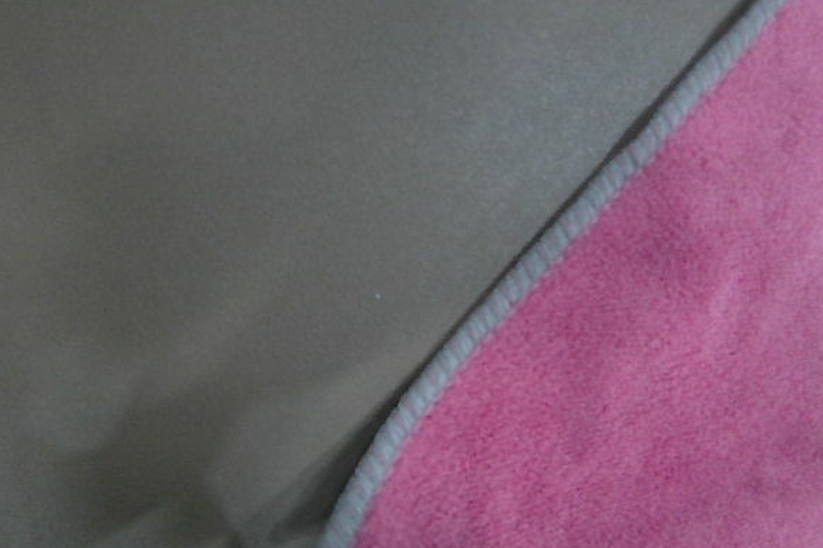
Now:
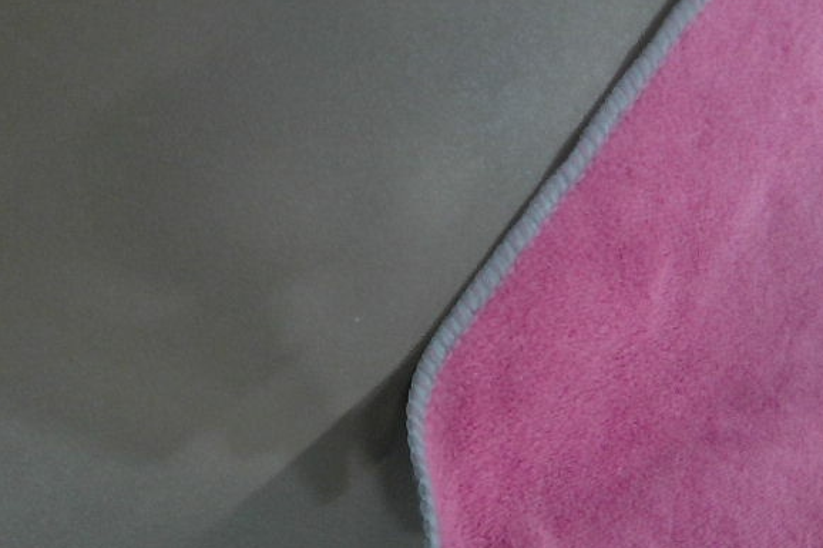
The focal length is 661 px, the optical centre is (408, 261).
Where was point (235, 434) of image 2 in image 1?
[217, 415]
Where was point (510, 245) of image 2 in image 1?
[562, 230]
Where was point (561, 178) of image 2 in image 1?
[628, 159]
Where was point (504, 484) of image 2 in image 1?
[524, 512]
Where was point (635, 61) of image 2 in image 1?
[724, 37]
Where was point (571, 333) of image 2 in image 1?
[619, 343]
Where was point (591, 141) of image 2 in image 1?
[666, 121]
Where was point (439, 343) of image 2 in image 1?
[466, 335]
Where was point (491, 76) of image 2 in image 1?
[564, 26]
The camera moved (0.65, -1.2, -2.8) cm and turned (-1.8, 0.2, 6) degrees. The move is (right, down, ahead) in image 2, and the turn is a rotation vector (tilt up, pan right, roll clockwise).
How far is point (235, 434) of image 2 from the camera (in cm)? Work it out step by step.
In image 1: (217, 415)
Lens distortion: small
Corrected for the turn = (217, 415) rotated by (1.8, -0.2, -6) degrees = (232, 412)
Parallax in y = 412 - 434 = -22 px
Pixels from centre = 412 - 261 = 151 px
Depth = (focal length * move down - pixels from centre * move ahead) / parallax = (661 * (-1.2) - 151 * (-2.8)) / (-22) = (-793.2 - (-422.8)) / (-22) = -370.4 / (-22) = 16.8 cm
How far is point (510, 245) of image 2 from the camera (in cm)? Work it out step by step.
In image 1: (562, 230)
Lens distortion: small
Corrected for the turn = (562, 230) rotated by (1.8, -0.2, -6) degrees = (555, 193)
Parallax in y = 193 - 245 = -52 px
Pixels from centre = 193 - 261 = -68 px
Depth = (focal length * move down - pixels from centre * move ahead) / parallax = (661 * (-1.2) - (-68) * (-2.8)) / (-52) = (-793.2 - 190.4) / (-52) = -983.6 / (-52) = 18.9 cm
